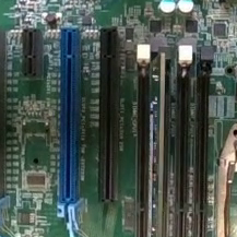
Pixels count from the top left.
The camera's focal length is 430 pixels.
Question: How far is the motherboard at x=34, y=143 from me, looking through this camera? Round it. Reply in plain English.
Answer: About 0.23 m.

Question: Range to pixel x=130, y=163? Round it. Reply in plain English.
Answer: Maybe 0.23 m.

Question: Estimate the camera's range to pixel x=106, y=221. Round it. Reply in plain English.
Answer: It's roughly 0.23 m from the lens.

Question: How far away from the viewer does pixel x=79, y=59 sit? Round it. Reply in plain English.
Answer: Pixel x=79, y=59 sits about 0.23 m away.

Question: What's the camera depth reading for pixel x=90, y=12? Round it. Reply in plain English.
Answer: Pixel x=90, y=12 sits about 0.23 m away.

